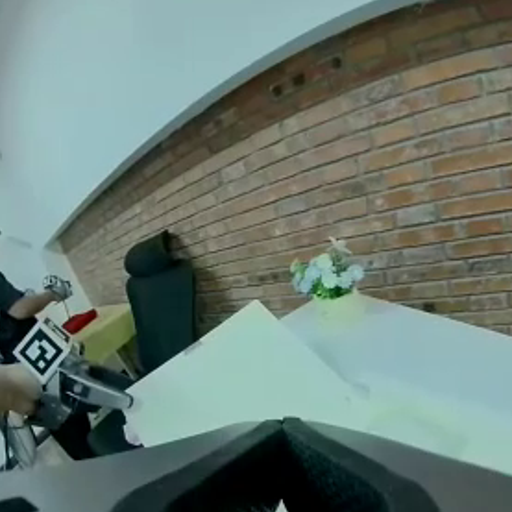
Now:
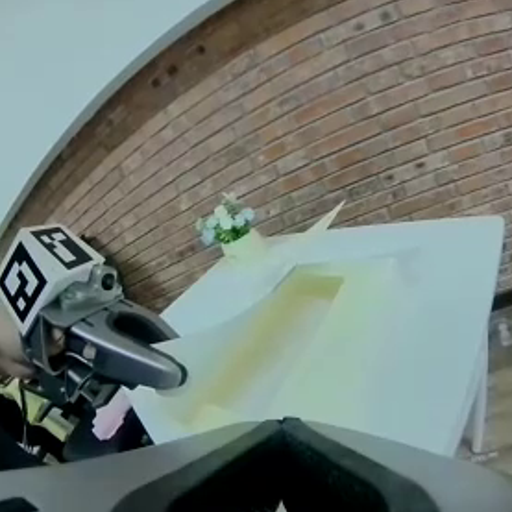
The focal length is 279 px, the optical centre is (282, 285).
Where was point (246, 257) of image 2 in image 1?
[337, 315]
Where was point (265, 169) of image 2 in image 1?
[382, 215]
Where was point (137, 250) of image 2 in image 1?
[217, 261]
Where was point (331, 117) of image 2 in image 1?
[474, 175]
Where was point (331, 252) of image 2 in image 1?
[450, 357]
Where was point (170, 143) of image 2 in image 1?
[280, 161]
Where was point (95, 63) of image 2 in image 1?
[214, 55]
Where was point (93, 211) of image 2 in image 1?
[181, 210]
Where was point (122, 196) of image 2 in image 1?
[215, 204]
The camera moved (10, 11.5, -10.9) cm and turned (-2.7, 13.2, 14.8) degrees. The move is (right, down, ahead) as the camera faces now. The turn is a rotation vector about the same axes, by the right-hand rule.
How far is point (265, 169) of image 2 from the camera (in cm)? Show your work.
Same point in image 1: (382, 215)
Lens distortion: too large to triangulate
Depth: about 92.7 cm
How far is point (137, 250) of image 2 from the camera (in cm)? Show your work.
Same point in image 1: (217, 261)
Lens distortion: too large to triangulate
Depth: about 120.9 cm
